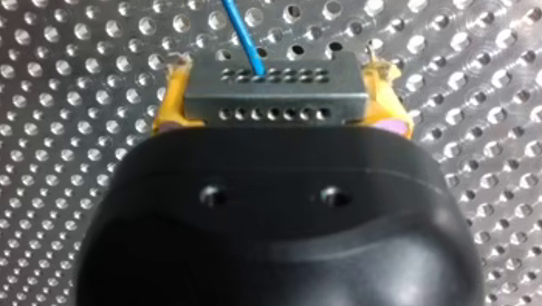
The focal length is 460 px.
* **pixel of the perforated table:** (24, 50)
